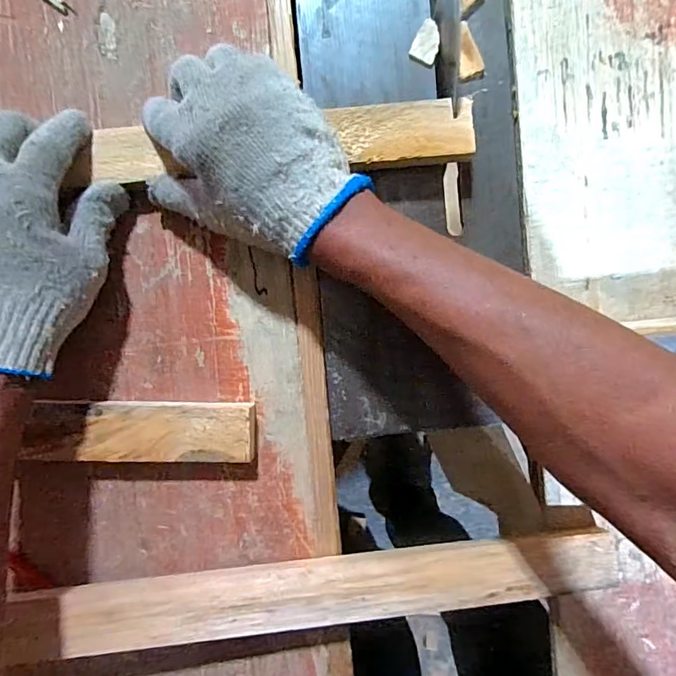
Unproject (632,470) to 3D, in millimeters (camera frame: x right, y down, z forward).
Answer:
(124, 56, 202)

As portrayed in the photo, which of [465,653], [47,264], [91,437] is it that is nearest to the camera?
[47,264]

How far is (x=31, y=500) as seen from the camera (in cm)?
36.2

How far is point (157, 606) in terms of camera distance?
0.317 metres

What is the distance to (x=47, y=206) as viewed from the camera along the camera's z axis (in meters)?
0.288

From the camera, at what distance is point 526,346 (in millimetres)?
224

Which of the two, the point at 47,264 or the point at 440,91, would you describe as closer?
the point at 47,264

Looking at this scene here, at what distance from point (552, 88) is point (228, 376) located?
31.0cm

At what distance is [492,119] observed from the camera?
1.135 ft

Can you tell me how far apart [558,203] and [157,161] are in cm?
28.2

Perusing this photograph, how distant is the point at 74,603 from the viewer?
0.312 metres

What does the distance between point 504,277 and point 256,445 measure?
0.204 m

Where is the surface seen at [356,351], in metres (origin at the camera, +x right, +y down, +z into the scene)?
(0.013, 0.010, 0.347)

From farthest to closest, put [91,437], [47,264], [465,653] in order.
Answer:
[465,653] > [91,437] > [47,264]

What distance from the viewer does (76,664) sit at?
352mm

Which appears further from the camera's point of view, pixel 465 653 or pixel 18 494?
pixel 465 653

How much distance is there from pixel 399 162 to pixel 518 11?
0.145 metres

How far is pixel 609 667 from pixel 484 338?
0.954 feet

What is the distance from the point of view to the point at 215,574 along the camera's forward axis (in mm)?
323

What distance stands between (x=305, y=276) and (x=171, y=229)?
0.335ft

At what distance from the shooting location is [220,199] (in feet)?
0.924

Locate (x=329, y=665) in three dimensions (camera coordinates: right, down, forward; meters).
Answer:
(-0.006, 0.235, 0.346)

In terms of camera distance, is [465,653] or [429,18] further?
[465,653]
